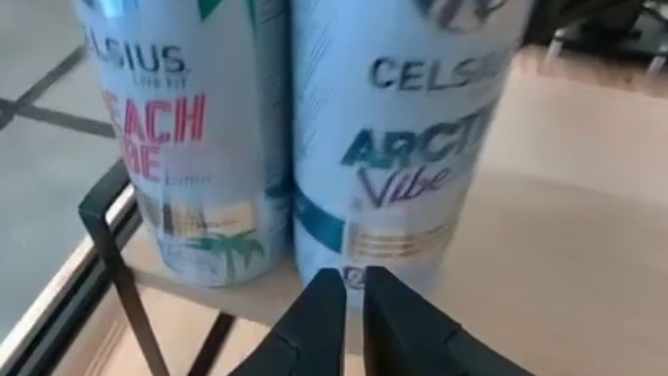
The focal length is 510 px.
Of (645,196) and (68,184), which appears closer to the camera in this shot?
(645,196)

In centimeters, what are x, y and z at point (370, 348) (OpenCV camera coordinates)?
(0.6, 2.8, 8.8)

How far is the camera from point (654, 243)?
218mm

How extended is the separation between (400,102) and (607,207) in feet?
0.54

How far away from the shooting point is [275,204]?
6.55 inches

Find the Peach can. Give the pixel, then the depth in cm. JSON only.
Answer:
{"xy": [174, 77], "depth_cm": 12.1}

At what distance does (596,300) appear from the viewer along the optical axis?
0.20 metres

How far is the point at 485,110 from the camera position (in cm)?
12.0

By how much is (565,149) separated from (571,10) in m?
0.10

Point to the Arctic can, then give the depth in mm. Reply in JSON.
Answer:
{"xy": [416, 77], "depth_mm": 105}

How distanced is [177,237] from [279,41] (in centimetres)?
7.4

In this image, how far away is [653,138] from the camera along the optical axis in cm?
26.7

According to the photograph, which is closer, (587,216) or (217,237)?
(217,237)

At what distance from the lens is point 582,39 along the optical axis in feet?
1.97

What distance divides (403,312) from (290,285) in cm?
11.2

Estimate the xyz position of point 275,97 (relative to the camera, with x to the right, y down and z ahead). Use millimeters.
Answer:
(-17, -25, 141)

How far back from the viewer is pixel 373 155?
0.12 meters

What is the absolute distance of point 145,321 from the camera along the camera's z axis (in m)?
0.22

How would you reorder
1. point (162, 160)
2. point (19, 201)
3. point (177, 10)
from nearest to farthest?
point (177, 10), point (162, 160), point (19, 201)
